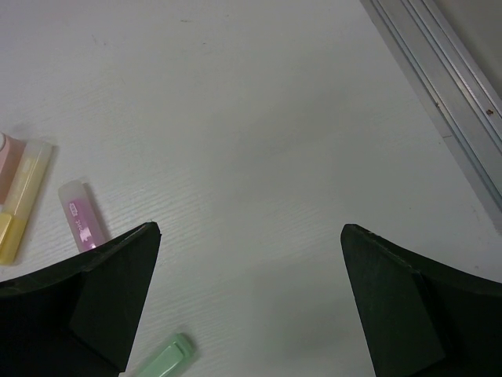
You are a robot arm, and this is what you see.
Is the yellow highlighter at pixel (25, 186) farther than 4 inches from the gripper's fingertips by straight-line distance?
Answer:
Yes.
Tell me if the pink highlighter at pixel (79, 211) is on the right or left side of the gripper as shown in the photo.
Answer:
Left.
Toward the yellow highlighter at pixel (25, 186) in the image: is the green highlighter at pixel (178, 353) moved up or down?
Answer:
Up.
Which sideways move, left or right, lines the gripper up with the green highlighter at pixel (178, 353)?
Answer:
Left.
